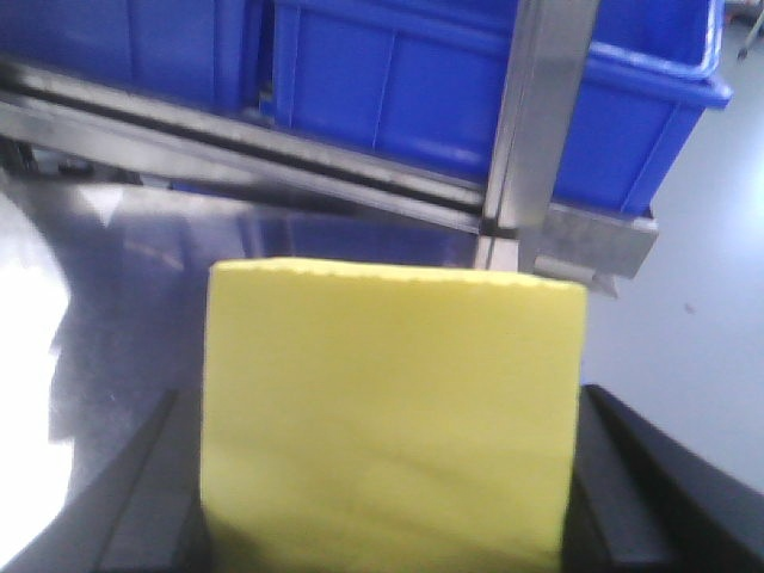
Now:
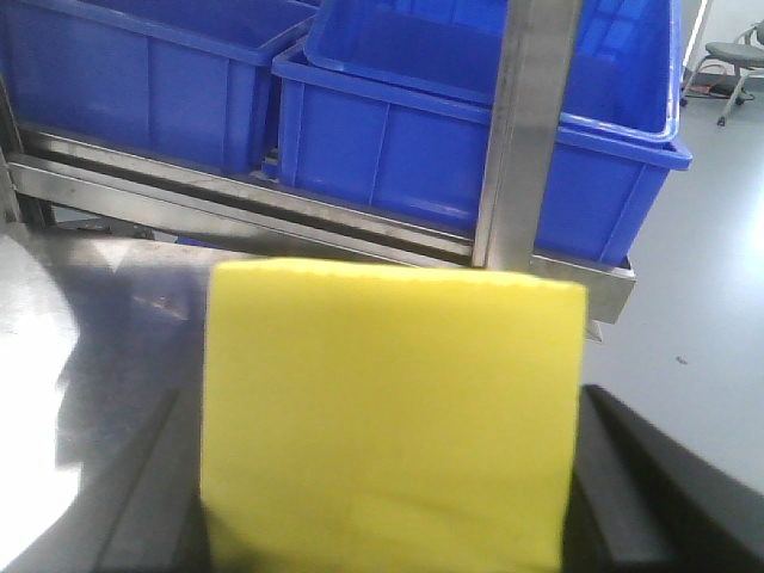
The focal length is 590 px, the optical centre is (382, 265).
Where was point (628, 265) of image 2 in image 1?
[651, 215]
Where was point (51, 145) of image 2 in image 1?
[25, 78]
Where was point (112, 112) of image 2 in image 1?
[90, 41]
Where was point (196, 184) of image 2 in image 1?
[184, 123]
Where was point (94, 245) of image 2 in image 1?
[80, 192]
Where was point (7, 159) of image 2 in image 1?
out of view
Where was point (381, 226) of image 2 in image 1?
[385, 171]
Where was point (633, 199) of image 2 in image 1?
[662, 142]
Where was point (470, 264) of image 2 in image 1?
[482, 214]
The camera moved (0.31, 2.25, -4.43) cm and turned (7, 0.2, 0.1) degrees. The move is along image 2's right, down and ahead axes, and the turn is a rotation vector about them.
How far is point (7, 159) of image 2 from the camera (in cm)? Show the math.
Match in image 1: out of view, so can't triangulate
Estimated depth ~ 70.0 cm
